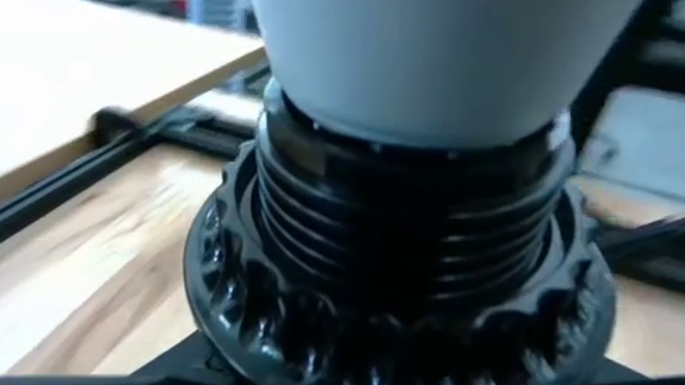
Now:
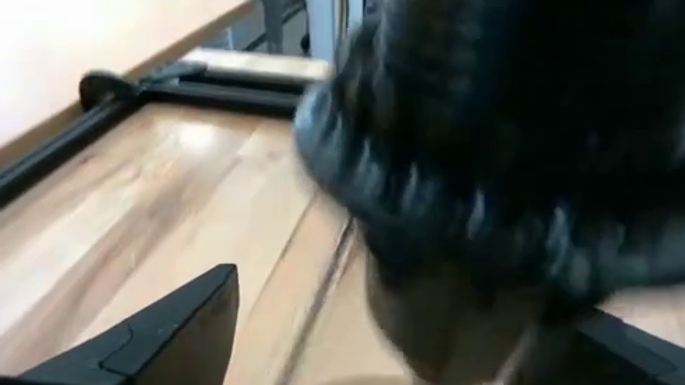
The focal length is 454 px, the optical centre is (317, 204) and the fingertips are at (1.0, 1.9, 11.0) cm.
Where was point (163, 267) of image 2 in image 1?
[154, 333]
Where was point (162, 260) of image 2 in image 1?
[154, 324]
